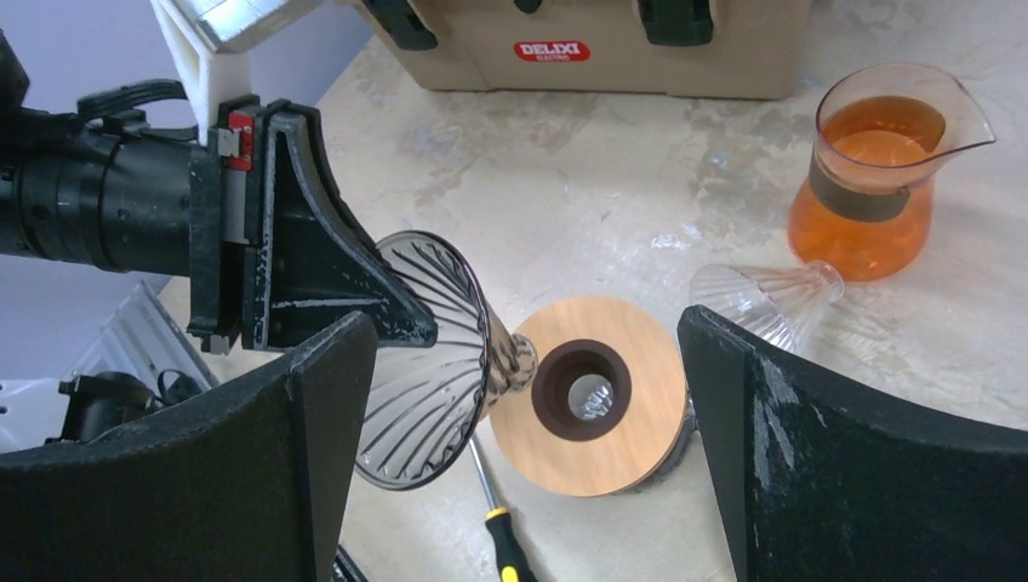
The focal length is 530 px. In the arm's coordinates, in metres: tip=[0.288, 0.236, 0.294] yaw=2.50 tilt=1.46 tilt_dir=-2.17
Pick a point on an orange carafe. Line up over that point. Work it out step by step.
Orange carafe: pixel (901, 118)
Where the gripper would land: (660, 561)
Error right in the picture ~ 0.195 m
Error up in the picture ~ 0.200 m
Picture right, in the arm's axes = (cos(yaw), sin(yaw)) = (cos(2.50), sin(2.50)) = (-0.801, 0.598)
Picture up, in the arm's axes = (-sin(yaw), cos(yaw)) = (-0.598, -0.801)
Move = error right * picture right + error up * picture up = 0.195 * (-0.801, 0.598) + 0.200 * (-0.598, -0.801) = (-0.276, -0.044) m
Target = tip + move = (0.288, 0.236) + (-0.276, -0.044) = (0.012, 0.192) m
Length of the move = sqrt((-0.276)**2 + (-0.044)**2) = 0.279 m
Already lined up (within 0.02 m)? 0.279 >= 0.02, so no
